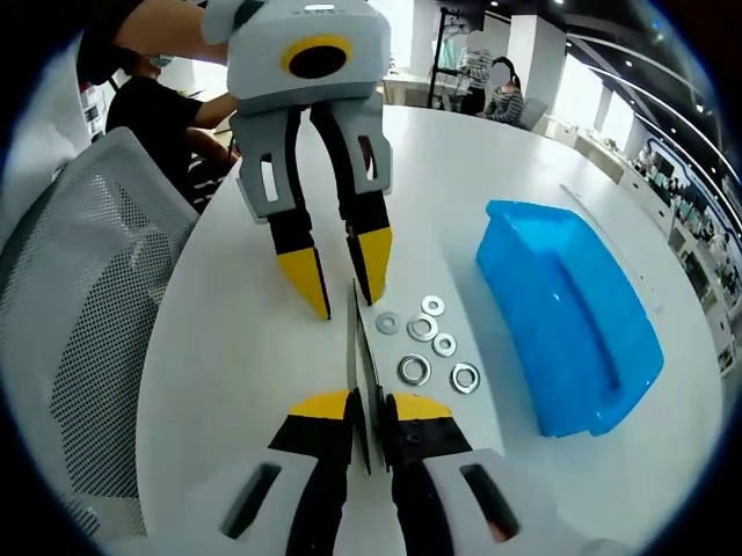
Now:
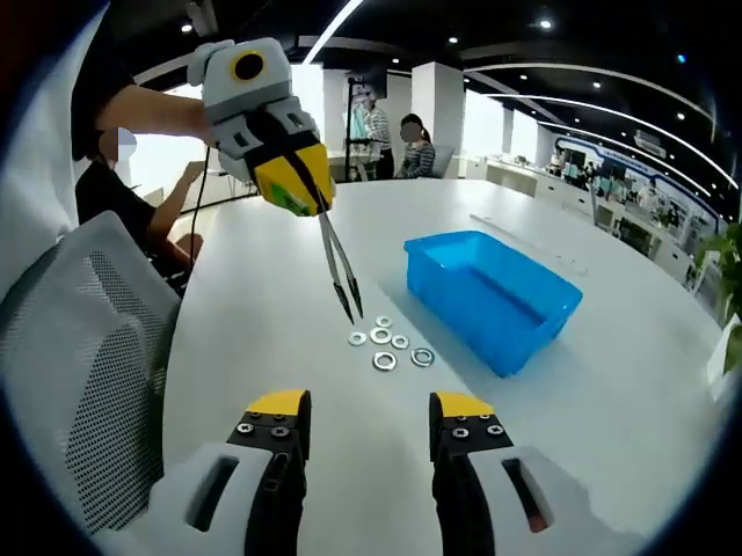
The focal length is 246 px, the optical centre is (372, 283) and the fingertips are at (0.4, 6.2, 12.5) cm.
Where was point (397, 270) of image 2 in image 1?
[470, 235]
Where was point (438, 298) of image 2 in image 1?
[510, 289]
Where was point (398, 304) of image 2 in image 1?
[458, 283]
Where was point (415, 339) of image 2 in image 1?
[464, 347]
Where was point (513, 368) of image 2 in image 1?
[562, 431]
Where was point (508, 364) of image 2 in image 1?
[560, 426]
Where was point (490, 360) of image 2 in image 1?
[543, 411]
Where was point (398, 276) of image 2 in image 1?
[469, 243]
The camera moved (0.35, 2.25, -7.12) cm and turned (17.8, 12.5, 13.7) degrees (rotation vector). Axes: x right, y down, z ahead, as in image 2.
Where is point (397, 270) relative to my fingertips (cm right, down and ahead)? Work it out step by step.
In image 1: (470, 235)
Lens distortion: too large to triangulate
Estimated depth ≈ 30.8 cm
Right of the camera = (x - centre x) · depth / focal length = (397 - 372) · 30.8 / 246 = 3.1 cm
Down from the camera = (y - centre y) · depth / focal length = (270 - 283) · 30.8 / 246 = -1.6 cm
Offset = (right, down, depth) - fingertips = (3.1, -1.6, 30.8) - (0.4, 6.2, 12.5) = (2.7, -7.8, 18.3) cm
If I closed now, would that point be between the fingertips? no
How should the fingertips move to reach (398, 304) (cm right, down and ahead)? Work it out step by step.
In image 1: (458, 283)
Lens distortion: small
Without the rotation = (458, 283) rotated by (-17.8, -12.5, -13.7) degrees = (410, 345)
Shift in y = 345 - 304 = 41 px
Pixels from centre = 345 - 283 = 62 px
Depth = (focal length · move down - pixels from centre · move ahead) / shift = (246 · 2.25 - 62 · (-7.12)) / 41 = (553.5 - (-441.44)) / 41 = 994.94 / 41 = 24.3 cm
Right of the camera = (x - centre x) · depth / focal length = (398 - 372) · 24.3 / 246 = 2.6 cm
Down from the camera = (y - centre y) · depth / focal length = (304 - 283) · 24.3 / 246 = 2.1 cm
Offset = (right, down, depth) - fingertips = (2.6, 2.1, 24.3) - (0.4, 6.2, 12.5) = (2.2, -4.1, 11.8) cm
If I closed now, would that point be between the fingertips? no
